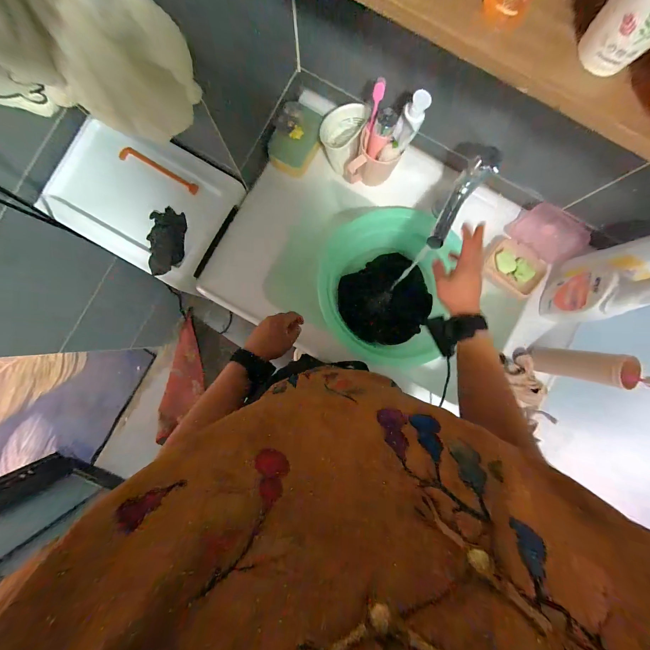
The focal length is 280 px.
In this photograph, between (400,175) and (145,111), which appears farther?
(400,175)

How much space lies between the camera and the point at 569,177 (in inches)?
20.06

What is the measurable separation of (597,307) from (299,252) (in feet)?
1.865

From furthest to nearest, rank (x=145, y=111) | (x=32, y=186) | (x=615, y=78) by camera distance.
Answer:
(x=32, y=186) > (x=145, y=111) > (x=615, y=78)

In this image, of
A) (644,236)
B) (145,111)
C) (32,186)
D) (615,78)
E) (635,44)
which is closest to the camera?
(635,44)

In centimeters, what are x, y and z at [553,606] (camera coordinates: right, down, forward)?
(10.3, 12.7, 12.4)

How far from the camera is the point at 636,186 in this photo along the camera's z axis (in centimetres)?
45.4

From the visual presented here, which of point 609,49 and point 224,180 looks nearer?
point 609,49

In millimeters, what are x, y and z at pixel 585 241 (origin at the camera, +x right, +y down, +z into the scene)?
(515, -165, 548)

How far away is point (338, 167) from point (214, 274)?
35.0cm

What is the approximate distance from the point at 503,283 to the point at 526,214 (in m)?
0.149

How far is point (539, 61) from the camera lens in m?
0.288

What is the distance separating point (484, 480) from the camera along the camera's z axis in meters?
0.167

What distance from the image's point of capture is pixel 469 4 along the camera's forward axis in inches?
11.10

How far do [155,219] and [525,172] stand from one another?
750 mm

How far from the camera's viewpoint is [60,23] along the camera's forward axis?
0.839 ft

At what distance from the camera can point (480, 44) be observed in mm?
286

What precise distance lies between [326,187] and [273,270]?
215mm

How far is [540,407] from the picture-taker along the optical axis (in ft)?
1.934

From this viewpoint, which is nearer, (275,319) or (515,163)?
(275,319)

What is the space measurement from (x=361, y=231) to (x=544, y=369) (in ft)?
1.622

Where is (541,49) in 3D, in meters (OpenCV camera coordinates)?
(0.223, -0.284, 0.285)

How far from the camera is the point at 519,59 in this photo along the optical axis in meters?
0.289
